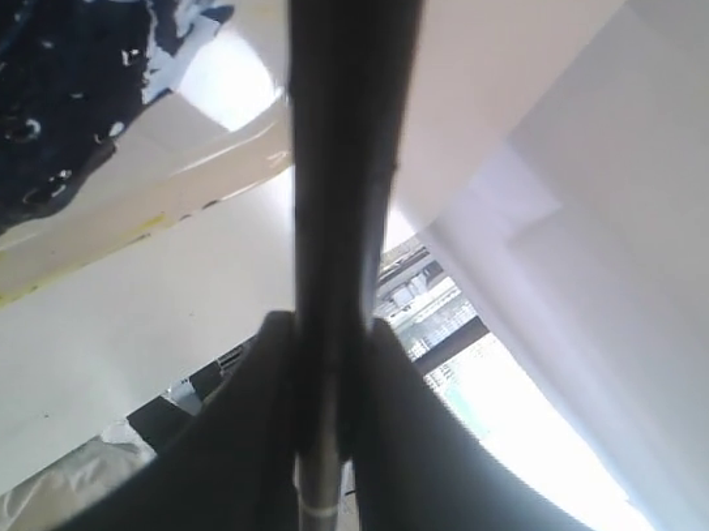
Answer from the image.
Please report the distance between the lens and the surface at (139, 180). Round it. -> It's 21 cm away.
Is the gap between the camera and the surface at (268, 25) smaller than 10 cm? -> no
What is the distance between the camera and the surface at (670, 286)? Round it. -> Roughly 56 cm.
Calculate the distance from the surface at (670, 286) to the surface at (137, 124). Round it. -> roughly 51 cm
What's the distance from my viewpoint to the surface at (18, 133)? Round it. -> About 15 cm.
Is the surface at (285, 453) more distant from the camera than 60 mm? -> yes
